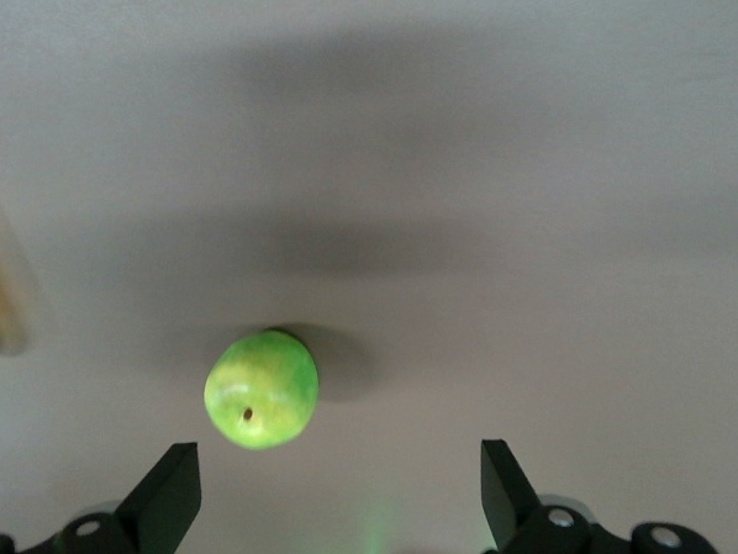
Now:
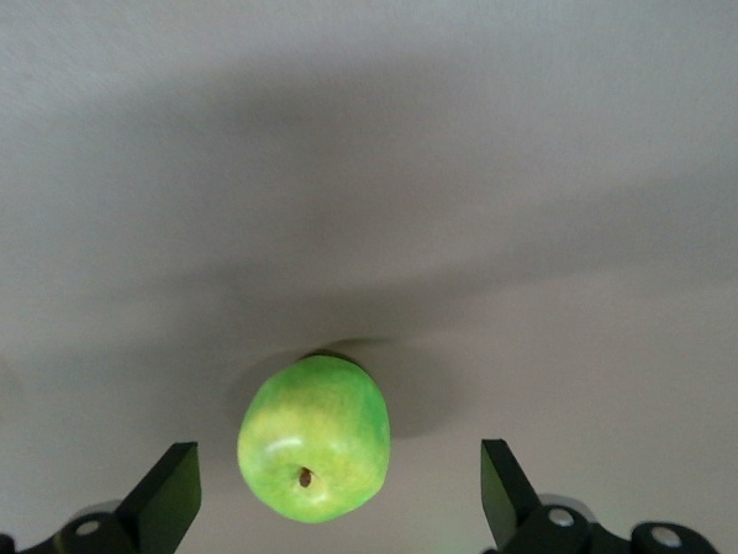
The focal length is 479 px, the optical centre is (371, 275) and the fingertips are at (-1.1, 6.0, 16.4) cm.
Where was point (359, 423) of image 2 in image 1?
[290, 382]
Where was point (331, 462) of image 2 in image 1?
[265, 405]
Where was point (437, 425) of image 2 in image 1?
[363, 394]
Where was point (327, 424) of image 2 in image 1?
[266, 379]
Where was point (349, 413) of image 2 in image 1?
[283, 375]
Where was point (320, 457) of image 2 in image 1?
[258, 401]
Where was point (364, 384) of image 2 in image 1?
[301, 356]
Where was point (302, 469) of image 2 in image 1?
[246, 408]
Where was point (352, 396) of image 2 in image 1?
[288, 363]
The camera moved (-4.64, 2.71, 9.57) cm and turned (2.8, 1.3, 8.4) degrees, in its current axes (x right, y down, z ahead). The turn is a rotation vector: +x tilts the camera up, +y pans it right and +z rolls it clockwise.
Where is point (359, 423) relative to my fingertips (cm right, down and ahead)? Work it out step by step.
Same point in image 1: (290, 382)
Lens distortion: small
With the camera's turn undone = (290, 382) rotated by (-2.8, -1.3, -8.4) degrees = (296, 419)
Disparity in x = 296 - 359 = -63 px
Pixels from centre = 296 - 371 = -75 px
Depth = (focal length * move right - pixels from centre * move ahead) / disparity = (479 * (-4.64) - (-75) * 9.57) / (-63) = (-2222.56 - (-717.75)) / (-63) = -1504.81 / (-63) = 23.9 cm
Right of the camera = (x - centre x) * depth / focal length = (359 - 371) * 23.9 / 479 = -0.6 cm
Down from the camera = (y - centre y) * depth / focal length = (423 - 275) * 23.9 / 479 = 7.4 cm
Offset = (right, down, depth) - fingertips = (-0.6, 7.4, 23.9) - (-1.1, 6.0, 16.4) = (0.5, 1.4, 7.5) cm
Between the fingers? no
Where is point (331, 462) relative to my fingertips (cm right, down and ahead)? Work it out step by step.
Same point in image 1: (265, 405)
Lens distortion: small
With the camera's turn undone = (265, 405) rotated by (-2.8, -1.3, -8.4) degrees = (274, 446)
Disparity in x = 274 - 331 = -57 px
Pixels from centre = 274 - 371 = -97 px
Depth = (focal length * move right - pixels from centre * move ahead) / disparity = (479 * (-4.64) - (-97) * 9.57) / (-57) = (-2222.56 - (-928.29)) / (-57) = -1294.27 / (-57) = 22.7 cm
Right of the camera = (x - centre x) * depth / focal length = (331 - 371) * 22.7 / 479 = -1.9 cm
Down from the camera = (y - centre y) * depth / focal length = (462 - 275) * 22.7 / 479 = 8.9 cm
Offset = (right, down, depth) - fingertips = (-1.9, 8.9, 22.7) - (-1.1, 6.0, 16.4) = (-0.8, 2.9, 6.3) cm
Between the fingers? no
